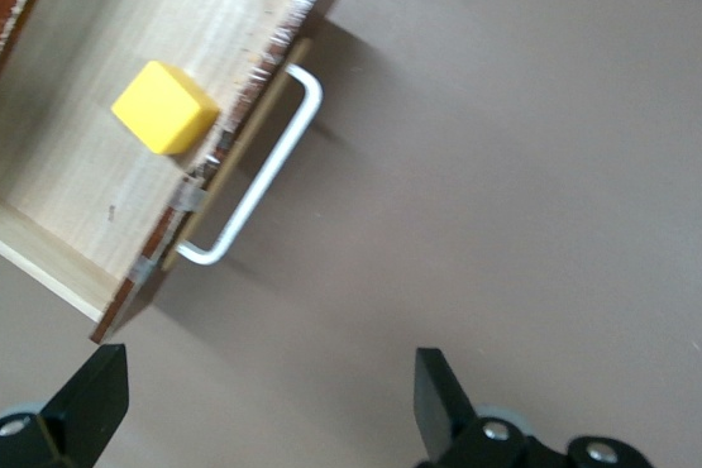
If I nudge the gripper to the left, will it move away from the handle? True or false? false
Is the claw left of the yellow block at (162,108)? True or false? false
